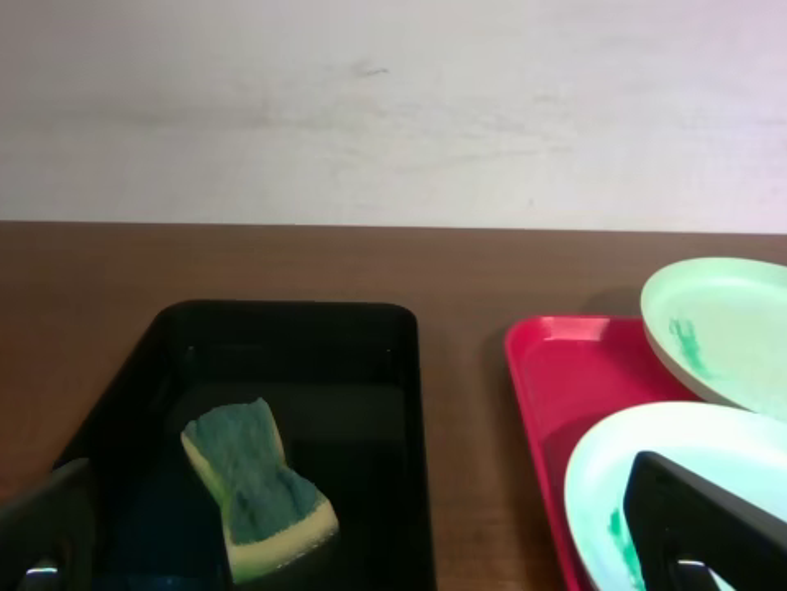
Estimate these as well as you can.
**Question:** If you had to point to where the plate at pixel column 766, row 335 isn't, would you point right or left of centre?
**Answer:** Left.

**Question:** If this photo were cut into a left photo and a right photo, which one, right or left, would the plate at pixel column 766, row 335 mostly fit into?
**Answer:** Right.

